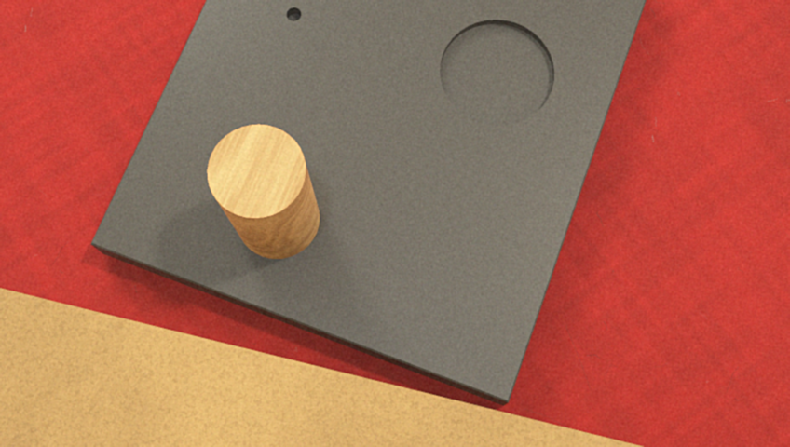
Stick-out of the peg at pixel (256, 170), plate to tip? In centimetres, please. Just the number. 5
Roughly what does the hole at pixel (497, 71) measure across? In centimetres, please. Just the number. 4
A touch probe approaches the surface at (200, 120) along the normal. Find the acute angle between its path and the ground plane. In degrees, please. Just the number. 90
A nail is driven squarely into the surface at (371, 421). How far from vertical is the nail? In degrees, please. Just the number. 0
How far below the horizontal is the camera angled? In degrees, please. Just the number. 75
